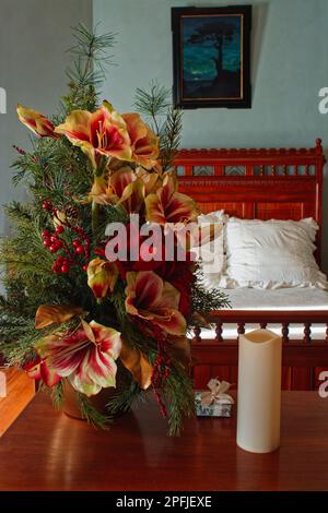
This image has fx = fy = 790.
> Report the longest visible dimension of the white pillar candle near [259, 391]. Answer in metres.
0.22
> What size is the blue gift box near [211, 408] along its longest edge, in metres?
0.07
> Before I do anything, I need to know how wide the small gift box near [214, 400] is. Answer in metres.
0.08
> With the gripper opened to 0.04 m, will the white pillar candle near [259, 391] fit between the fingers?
No
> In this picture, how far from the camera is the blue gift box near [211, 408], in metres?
1.55
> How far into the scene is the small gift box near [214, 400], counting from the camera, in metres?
1.57
